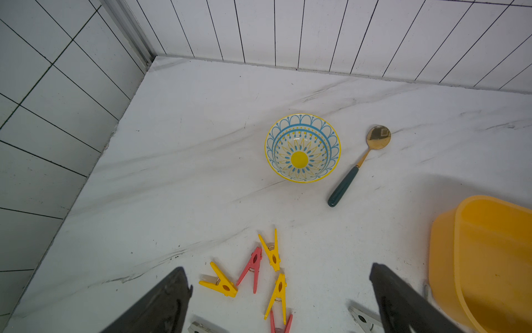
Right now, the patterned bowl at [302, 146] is 27.0cm from the gripper tips.
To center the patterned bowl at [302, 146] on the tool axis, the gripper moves 5.4cm to the right and 3.6cm down.
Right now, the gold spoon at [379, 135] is 33.5cm from the gripper tips.
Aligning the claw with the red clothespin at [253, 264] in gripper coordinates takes 2.7cm to the left and 15.2cm down.
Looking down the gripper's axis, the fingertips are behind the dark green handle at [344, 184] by 20.6cm.
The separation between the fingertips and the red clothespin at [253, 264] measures 19.5cm.
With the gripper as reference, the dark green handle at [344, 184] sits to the right.
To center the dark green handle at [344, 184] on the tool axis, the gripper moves 12.1cm to the right and 7.9cm down.
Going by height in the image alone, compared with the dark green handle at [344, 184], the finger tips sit lower.
